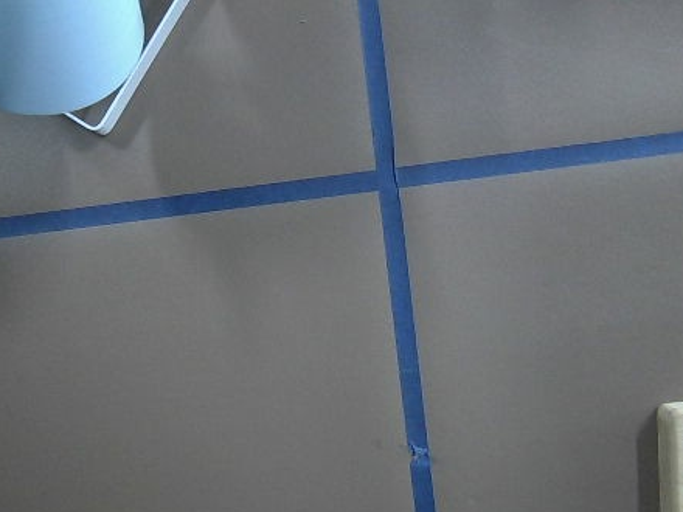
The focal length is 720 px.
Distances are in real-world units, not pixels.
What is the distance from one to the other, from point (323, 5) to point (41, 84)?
156mm

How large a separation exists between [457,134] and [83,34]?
7.16 inches

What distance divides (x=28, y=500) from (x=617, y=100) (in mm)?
346

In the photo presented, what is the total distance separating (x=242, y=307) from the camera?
0.349m

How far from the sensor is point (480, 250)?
353mm

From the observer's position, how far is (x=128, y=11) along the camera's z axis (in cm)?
25.5

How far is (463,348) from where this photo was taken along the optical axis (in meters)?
0.352

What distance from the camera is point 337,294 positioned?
35.1cm

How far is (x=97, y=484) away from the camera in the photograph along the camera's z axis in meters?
0.346

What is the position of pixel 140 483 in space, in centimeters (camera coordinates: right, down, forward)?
(-10.0, 11.3, 34.7)

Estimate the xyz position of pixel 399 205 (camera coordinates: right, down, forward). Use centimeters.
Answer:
(2.8, -2.4, 35.2)

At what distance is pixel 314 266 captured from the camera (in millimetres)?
351

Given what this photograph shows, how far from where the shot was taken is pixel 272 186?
0.350 metres

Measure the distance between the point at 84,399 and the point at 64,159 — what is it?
0.390ft

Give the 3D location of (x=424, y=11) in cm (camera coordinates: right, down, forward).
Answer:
(3.9, -11.5, 35.3)

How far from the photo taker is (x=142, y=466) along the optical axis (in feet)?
1.137

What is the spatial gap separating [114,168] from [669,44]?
26.9cm
